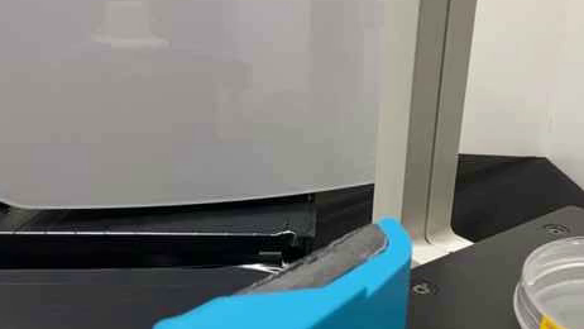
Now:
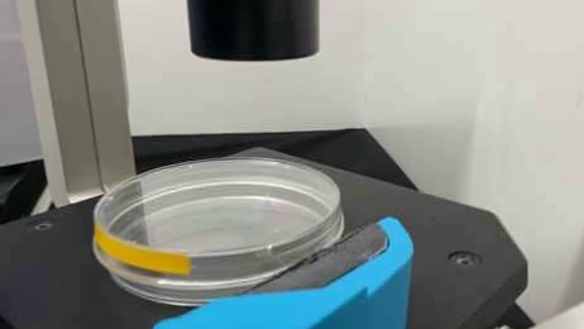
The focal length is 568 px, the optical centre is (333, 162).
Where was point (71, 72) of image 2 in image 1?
[424, 122]
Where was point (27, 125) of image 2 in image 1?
[321, 157]
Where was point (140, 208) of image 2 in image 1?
[561, 289]
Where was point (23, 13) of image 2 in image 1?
[392, 62]
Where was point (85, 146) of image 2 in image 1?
[420, 194]
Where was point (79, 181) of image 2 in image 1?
[410, 229]
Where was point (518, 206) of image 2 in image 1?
out of view
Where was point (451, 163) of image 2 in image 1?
out of view
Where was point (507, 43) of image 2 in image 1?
out of view
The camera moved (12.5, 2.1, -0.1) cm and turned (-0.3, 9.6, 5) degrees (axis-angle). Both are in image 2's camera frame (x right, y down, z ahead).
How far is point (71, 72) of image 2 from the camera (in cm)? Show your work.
Match in image 1: (424, 122)
Lens distortion: small
With the camera's turn undone = (424, 122) rotated by (0.3, -9.6, -5) degrees = (324, 116)
Shift in x = 324 - 71 = 253 px
Pixels from centre = 324 - 333 = -9 px
Depth = (focal length * move right - pixels from centre * move ahead) / shift = (568 * 12.5 - (-9) * (-0.1)) / 253 = (7100 - 0.9) / 253 = 7099.1 / 253 = 28.1 cm
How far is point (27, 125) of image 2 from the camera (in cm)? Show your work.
Match in image 1: (321, 157)
Lens distortion: small
With the camera's turn undone = (321, 157) rotated by (0.3, -9.6, -5) degrees = (224, 159)
Shift in x = 224 - 27 = 197 px
Pixels from centre = 224 - 333 = -109 px
Depth = (focal length * move right - pixels from centre * move ahead) / shift = (568 * 12.5 - (-109) * (-0.1)) / 197 = (7100 - 10.9) / 197 = 7089.1 / 197 = 36.0 cm
